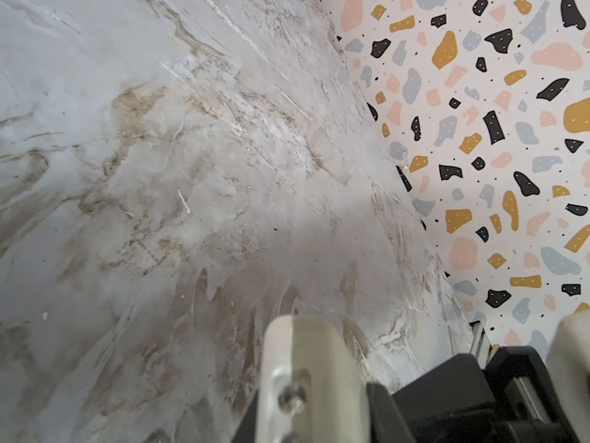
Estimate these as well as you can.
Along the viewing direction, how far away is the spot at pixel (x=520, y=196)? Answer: About 0.645 meters.
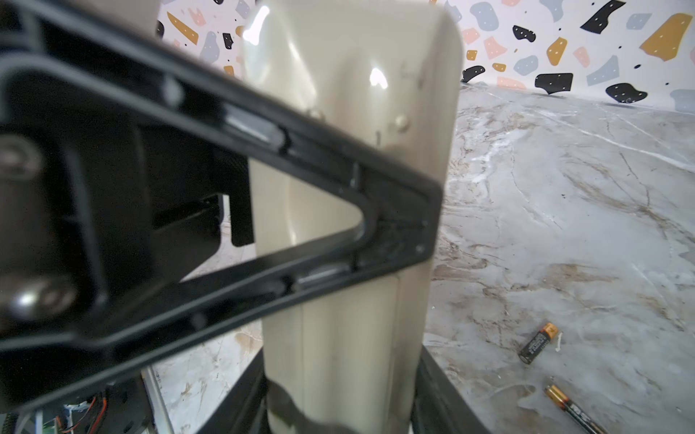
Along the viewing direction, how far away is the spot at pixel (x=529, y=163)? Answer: About 0.359 meters.
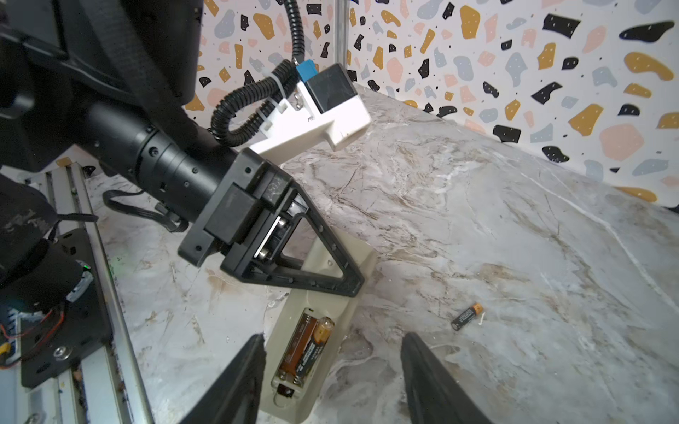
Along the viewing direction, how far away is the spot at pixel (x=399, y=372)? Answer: About 0.244 meters.
